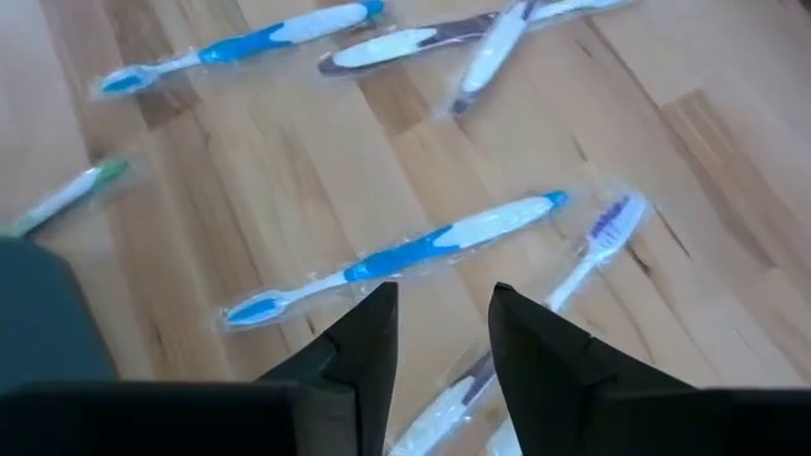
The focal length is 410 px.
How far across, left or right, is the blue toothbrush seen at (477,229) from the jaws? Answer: Right 25 mm.
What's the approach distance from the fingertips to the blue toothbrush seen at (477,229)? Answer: 97 mm.
